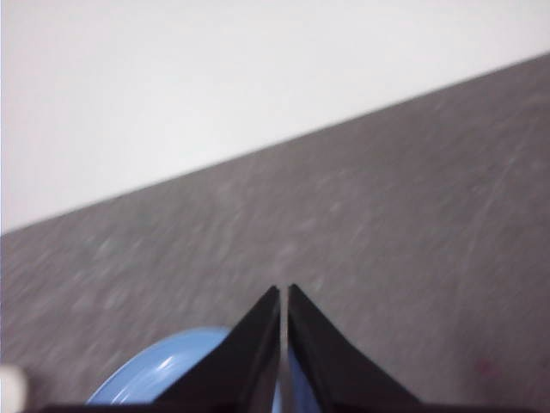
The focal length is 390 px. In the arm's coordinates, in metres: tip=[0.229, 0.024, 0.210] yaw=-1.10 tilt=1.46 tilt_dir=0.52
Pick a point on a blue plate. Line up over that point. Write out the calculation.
Blue plate: pixel (163, 375)
Spot straight below the gripper: below the picture
Gap right in the picture: about -0.194 m
Gap up in the picture: about 0.154 m
Picture right, in the arm's axes = (cos(yaw), sin(yaw)) = (cos(-1.10), sin(-1.10)) = (0.454, -0.891)
Picture up, in the arm's axes = (-sin(yaw), cos(yaw)) = (0.891, 0.454)
Move = gap right * picture right + gap up * picture up = -0.194 * (0.454, -0.891) + 0.154 * (0.891, 0.454) = (0.049, 0.243) m
Target = tip + move = (0.229, 0.024) + (0.049, 0.243) = (0.278, 0.267) m
Length of the move = sqrt(0.049^2 + 0.243^2) = 0.248 m
Lined up before the move (within 0.02 m)? 0.248 >= 0.02, so no
